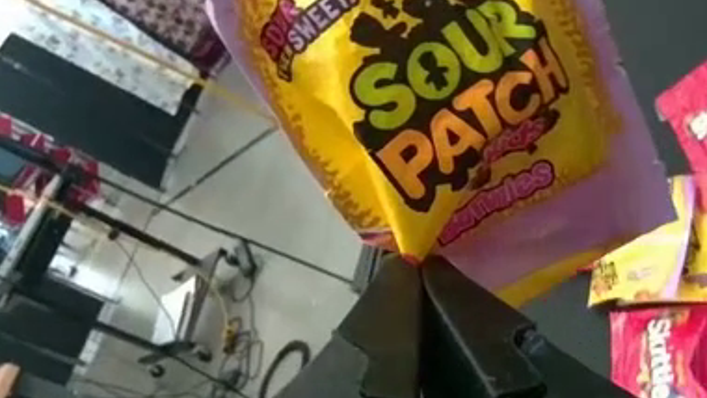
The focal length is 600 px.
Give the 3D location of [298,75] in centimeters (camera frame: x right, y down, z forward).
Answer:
(-0.9, -2.1, 10.3)

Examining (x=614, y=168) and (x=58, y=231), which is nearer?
(x=614, y=168)

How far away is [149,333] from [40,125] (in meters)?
2.169

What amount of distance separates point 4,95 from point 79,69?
0.676 metres

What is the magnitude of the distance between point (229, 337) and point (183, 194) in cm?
213.1

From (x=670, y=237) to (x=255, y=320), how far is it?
251.7 centimetres

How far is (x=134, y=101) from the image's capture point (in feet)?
16.915

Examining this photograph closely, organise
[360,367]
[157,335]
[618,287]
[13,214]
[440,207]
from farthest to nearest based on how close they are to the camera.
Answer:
[157,335] → [13,214] → [618,287] → [440,207] → [360,367]

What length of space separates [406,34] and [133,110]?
211.73 inches

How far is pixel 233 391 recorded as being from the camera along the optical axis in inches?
100.40

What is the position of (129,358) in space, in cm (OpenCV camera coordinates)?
(-118.4, 84.0, 325.3)

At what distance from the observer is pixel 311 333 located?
7.549ft

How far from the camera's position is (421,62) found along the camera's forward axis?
10.1cm

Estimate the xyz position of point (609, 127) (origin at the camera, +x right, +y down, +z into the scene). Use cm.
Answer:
(4.9, -1.4, 11.2)

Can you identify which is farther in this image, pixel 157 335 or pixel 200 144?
pixel 200 144

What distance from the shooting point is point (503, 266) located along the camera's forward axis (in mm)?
113

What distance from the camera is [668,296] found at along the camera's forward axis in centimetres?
32.9

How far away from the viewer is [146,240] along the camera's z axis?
312.1 cm

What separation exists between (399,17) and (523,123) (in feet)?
0.096

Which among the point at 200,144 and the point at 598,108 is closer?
the point at 598,108

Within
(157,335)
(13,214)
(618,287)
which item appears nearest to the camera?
(618,287)

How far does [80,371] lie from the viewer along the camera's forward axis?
3.082 m

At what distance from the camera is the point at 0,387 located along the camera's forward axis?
2155 millimetres
